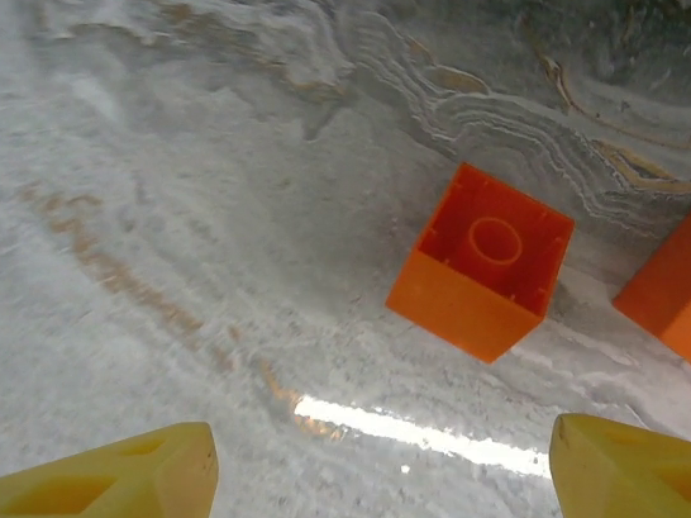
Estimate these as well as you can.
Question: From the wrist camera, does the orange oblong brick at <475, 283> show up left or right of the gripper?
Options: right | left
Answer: right

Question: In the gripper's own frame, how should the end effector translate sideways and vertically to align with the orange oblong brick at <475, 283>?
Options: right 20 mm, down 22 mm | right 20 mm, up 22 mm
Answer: right 20 mm, up 22 mm

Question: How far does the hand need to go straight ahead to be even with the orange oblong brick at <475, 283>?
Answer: 23 mm

